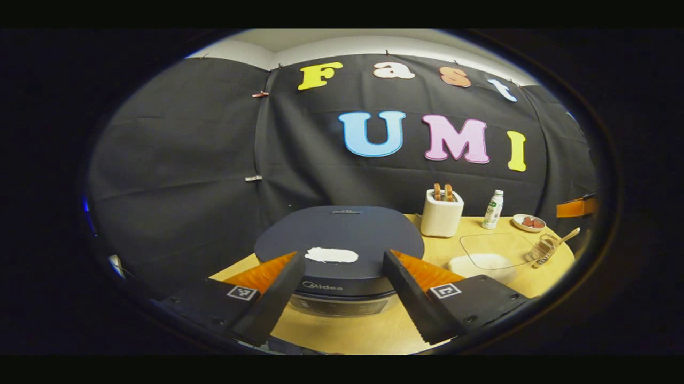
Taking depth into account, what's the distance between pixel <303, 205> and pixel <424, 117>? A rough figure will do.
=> 35 inches.
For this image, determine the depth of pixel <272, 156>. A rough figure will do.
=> 38 inches.
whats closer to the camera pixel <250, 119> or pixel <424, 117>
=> Pixel <424, 117>.
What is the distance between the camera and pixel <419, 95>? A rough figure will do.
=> 26 inches.
